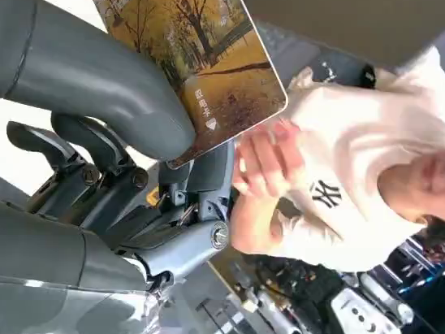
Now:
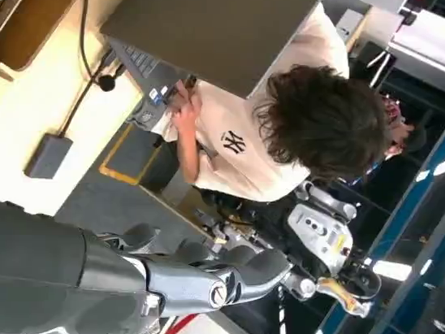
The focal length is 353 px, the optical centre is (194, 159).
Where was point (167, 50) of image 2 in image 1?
[298, 22]
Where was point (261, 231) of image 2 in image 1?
[299, 306]
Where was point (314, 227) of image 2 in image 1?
[361, 319]
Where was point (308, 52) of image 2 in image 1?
[416, 104]
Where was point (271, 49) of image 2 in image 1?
[440, 25]
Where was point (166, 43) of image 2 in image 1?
[298, 16]
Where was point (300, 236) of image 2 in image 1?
[342, 324]
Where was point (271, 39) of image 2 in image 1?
[440, 15]
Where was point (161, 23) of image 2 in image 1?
out of view
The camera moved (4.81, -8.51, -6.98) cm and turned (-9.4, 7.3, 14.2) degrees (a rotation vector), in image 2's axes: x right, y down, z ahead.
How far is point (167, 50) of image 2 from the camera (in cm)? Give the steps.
Same point in image 1: (298, 22)
Lens distortion: small
Without the rotation = (298, 22) rotated by (9.4, -7.3, -14.2) degrees = (212, -63)
Parallax in y = -63 - 50 = -113 px
Pixels from centre = -63 - 159 = -222 px
Depth = (focal length · move down - pixels from centre · move ahead) / parallax = (353 · (-8.51) - (-222) · (-6.98)) / (-113) = (-3004.03 - 1549.56) / (-113) = -4553.59 / (-113) = 40.3 cm
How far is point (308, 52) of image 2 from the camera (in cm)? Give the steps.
Same point in image 1: (416, 104)
Lens distortion: small
Without the rotation = (416, 104) rotated by (9.4, -7.3, -14.2) degrees = (341, 1)
Parallax in y = 1 - 52 = -51 px
Pixels from centre = 1 - 159 = -158 px
Depth = (focal length · move down - pixels from centre · move ahead) / parallax = (353 · (-8.51) - (-158) · (-6.98)) / (-51) = (-3004.03 - 1102.84) / (-51) = -4106.87 / (-51) = 80.5 cm
